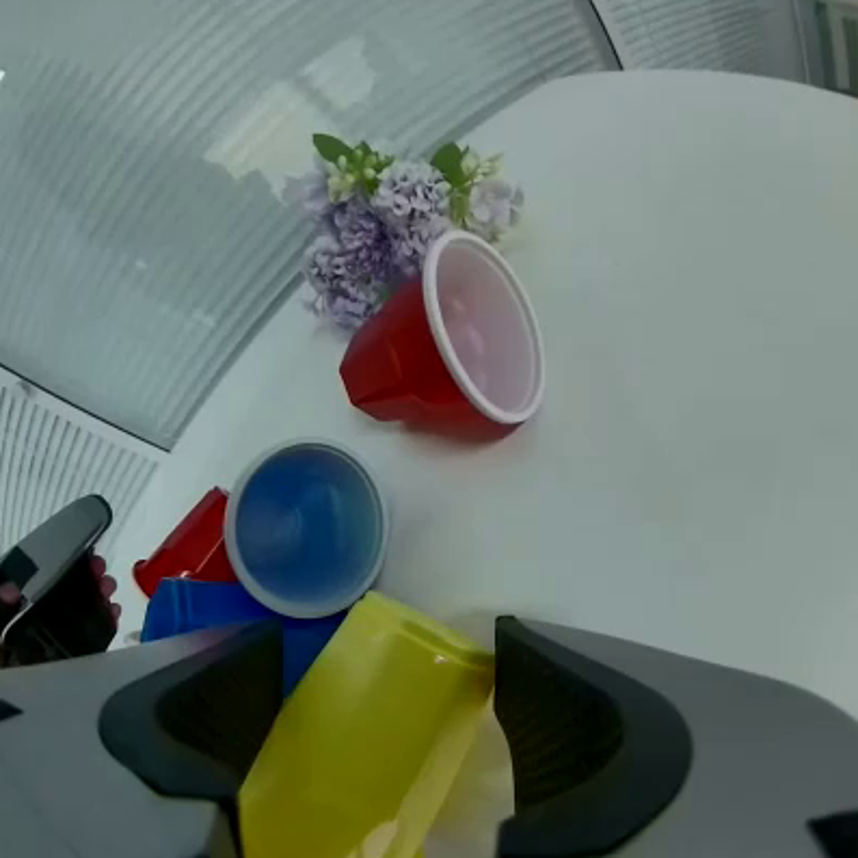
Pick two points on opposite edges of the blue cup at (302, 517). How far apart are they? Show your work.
Real size ≈ 7.2 cm
Opposite edges: (279, 448), (334, 612)
Size in pixels = sqrt((334 - 279)^2 + (612 - 448)^2) = 173 px
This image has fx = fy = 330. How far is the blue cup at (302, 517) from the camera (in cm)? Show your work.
Depth = focal length * real size / size in pixels = 330 * 7.2 / 173 = 13.7 cm
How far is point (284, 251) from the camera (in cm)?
40.8
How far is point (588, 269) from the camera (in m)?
0.143
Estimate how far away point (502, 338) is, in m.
0.147
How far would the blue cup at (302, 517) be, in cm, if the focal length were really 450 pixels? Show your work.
Depth = focal length * real size / size in pixels = 450 * 7.2 / 173 = 18.7 cm
